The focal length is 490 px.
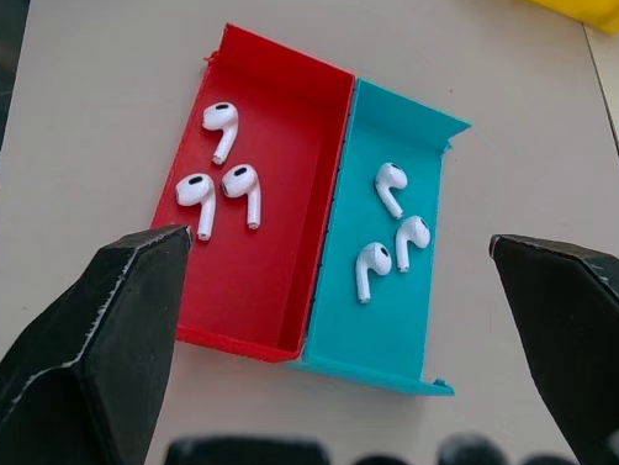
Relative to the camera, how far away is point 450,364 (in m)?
0.256

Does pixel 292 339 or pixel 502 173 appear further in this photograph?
pixel 502 173

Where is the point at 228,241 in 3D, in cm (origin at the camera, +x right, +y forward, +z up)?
(-3.9, 23.4, -0.4)

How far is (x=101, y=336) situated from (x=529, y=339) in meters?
0.074

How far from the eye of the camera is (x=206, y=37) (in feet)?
0.876

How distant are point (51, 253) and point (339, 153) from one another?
0.138 metres

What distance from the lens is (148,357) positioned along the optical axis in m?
0.078

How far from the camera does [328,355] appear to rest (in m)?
0.231

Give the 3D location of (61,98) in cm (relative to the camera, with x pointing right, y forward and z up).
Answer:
(-11.9, 23.0, 6.5)

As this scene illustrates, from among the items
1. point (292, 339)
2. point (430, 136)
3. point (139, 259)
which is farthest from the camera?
point (430, 136)

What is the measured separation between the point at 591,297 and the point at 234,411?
0.573ft

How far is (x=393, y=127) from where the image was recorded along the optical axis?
283 mm

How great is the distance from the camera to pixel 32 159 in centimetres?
21.8

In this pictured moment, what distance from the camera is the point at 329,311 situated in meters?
0.239

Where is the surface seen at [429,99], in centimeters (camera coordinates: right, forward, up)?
(7.7, 30.9, 8.6)

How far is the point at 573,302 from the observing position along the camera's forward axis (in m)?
0.075

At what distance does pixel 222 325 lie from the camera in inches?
8.70

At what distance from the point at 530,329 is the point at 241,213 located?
0.557ft

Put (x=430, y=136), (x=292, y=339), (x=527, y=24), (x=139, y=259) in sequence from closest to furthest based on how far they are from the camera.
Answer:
(x=139, y=259) < (x=292, y=339) < (x=430, y=136) < (x=527, y=24)

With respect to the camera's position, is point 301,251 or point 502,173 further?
point 502,173

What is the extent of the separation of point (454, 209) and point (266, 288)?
0.126m

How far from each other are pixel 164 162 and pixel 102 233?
0.046 metres
